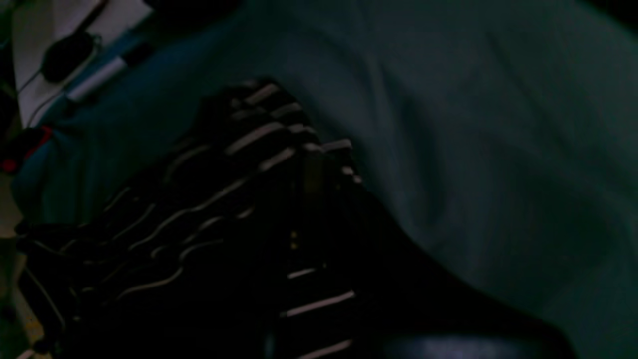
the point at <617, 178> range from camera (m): 0.19
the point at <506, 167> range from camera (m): 0.20
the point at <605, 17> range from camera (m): 0.23
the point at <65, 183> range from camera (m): 0.34
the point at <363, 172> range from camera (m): 0.23
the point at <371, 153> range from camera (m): 0.23
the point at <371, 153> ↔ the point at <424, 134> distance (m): 0.05
